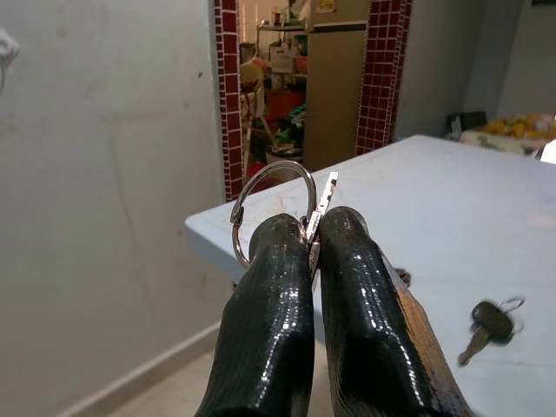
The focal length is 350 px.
How far does the camera sit from the keys at <317, 220> in centimetres? Leave out the unit. -> 10.4
What's the distance to the spot at <33, 400> from the camera position in centimetres? Leave out the unit. -> 88.6
Estimate the distance between the camera and the spot at <196, 39>. (Unit: centimetres) Leave out the unit. -> 90.2
Which of the spot at <118, 170> or the spot at <129, 386> is the shorter distance from the camera? -> spot at <118, 170>
Judging from the image, how far is the keys at <317, 220> from the spot at <196, 39> in centimetres? Leave out the unit. -> 92.9
does the spot at <168, 348> exceed 50 centimetres in distance from the camera
(Y/N) -> Y.
quick q: the spot at <180, 347> under 60 centimetres from the cam? (Y/N) -> N.
the depth at the spot at <527, 158> in centimetres? Leave out the unit. -> 90.5
